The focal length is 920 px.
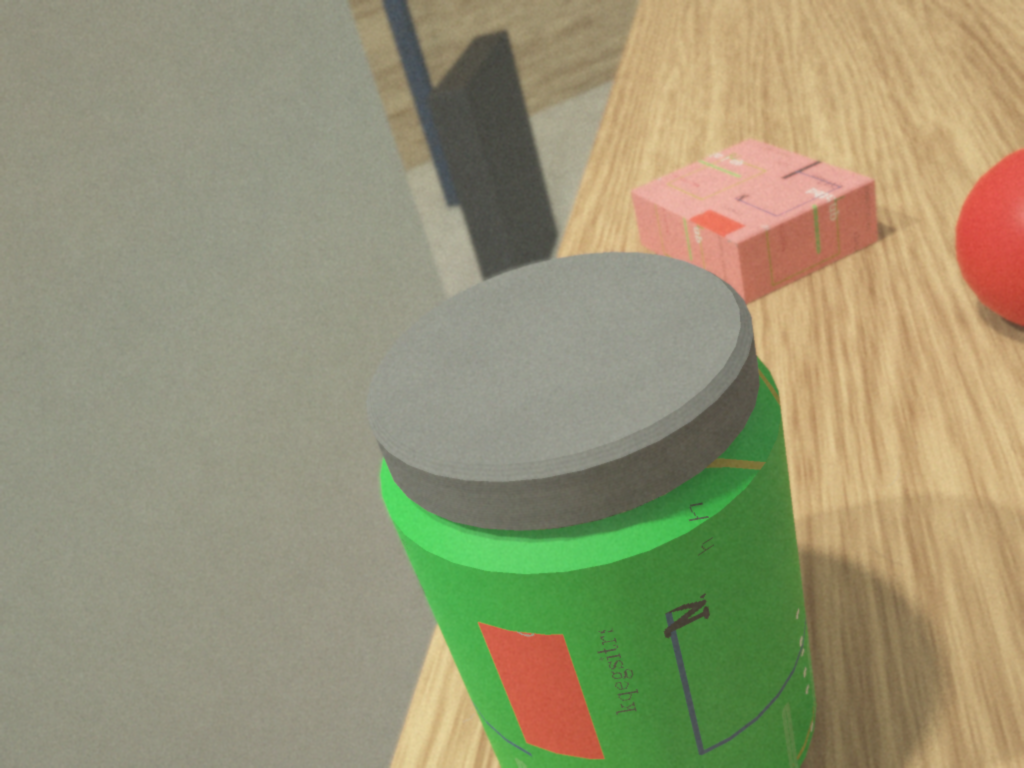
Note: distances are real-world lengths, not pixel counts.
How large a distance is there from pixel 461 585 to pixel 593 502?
0.107 ft

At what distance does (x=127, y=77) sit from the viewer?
61.7 cm

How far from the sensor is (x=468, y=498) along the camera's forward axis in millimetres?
155

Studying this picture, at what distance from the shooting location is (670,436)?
0.149 m

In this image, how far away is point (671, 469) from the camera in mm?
152

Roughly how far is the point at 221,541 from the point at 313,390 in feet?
0.606

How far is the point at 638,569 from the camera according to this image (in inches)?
6.12

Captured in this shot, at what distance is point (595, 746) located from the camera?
0.182 m

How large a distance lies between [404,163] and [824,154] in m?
3.167

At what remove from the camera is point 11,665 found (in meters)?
0.486

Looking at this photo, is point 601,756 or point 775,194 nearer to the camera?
point 601,756

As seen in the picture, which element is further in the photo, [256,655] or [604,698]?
[256,655]

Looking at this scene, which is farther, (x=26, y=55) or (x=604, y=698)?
(x=26, y=55)

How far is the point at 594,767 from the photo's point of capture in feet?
0.612

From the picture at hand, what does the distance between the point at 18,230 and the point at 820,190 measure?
1.406 feet

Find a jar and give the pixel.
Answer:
(603, 515)

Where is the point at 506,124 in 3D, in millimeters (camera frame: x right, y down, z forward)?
(-14, -647, 2292)

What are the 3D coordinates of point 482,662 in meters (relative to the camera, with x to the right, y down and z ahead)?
(-0.006, 0.055, 0.182)
